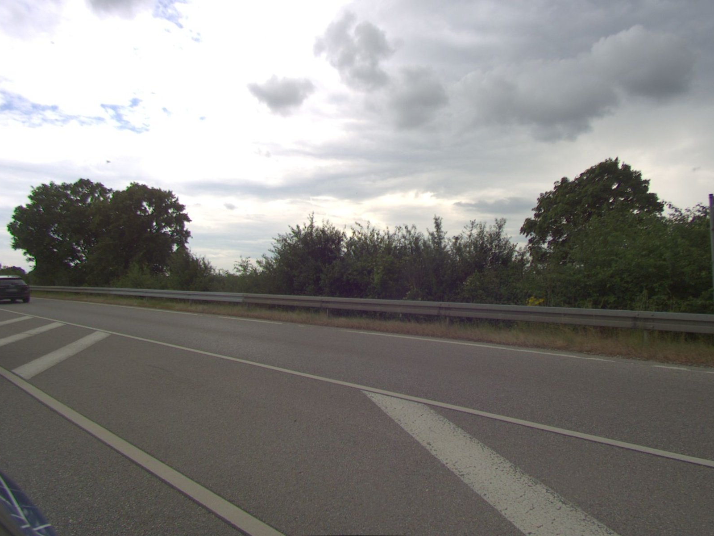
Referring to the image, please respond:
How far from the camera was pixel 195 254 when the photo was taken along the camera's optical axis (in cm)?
2170

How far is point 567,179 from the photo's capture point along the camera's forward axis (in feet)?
98.1

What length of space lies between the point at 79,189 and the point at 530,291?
40803mm

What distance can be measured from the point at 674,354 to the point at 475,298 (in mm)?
4914

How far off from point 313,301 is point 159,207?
26.4 meters

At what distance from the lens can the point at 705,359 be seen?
6.82 m

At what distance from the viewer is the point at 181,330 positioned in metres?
11.6

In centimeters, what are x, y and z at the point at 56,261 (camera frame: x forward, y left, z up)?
(3775, 2538, 49)

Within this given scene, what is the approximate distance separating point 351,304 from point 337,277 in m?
2.67

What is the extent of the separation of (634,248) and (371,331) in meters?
6.49

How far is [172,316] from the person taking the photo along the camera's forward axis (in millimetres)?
15838

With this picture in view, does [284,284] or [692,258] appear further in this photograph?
[284,284]

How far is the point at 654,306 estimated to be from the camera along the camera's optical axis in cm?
888

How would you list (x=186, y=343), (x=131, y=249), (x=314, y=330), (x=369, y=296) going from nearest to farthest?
1. (x=186, y=343)
2. (x=314, y=330)
3. (x=369, y=296)
4. (x=131, y=249)

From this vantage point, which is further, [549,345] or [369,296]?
[369,296]

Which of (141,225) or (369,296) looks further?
(141,225)

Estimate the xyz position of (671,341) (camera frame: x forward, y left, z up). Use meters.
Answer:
(8.10, -5.74, -1.29)

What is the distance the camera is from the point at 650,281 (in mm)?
9031

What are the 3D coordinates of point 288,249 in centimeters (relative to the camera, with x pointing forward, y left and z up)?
(1779, 273, 72)

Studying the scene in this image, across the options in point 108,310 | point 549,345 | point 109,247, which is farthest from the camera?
point 109,247

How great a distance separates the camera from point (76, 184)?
39.8m

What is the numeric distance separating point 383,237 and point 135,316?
9.25 m

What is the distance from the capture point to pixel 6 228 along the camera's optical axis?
37.5m
